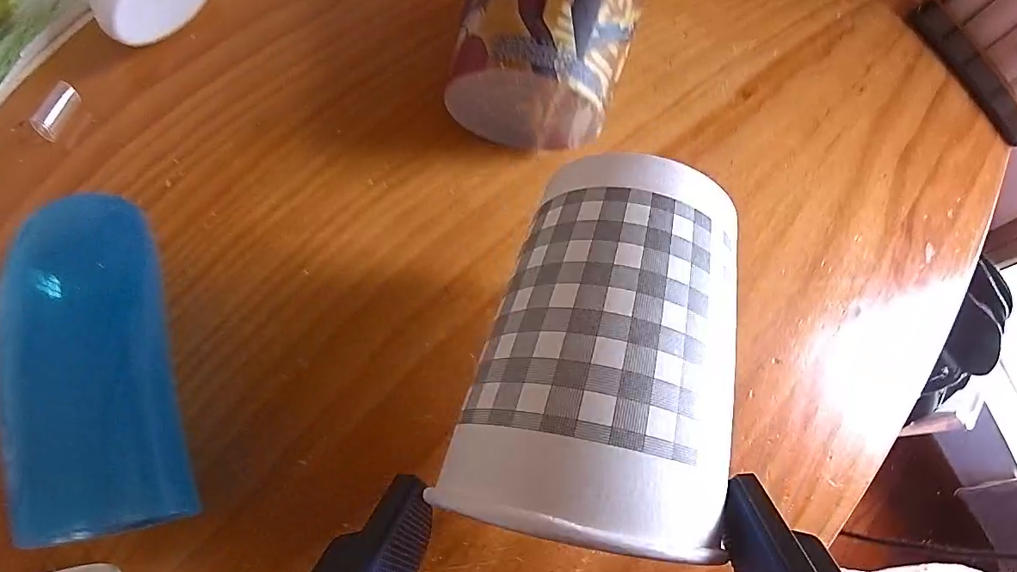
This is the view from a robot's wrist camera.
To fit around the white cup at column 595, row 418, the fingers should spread 5.0cm.
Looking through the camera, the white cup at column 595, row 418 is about 9.0cm away.
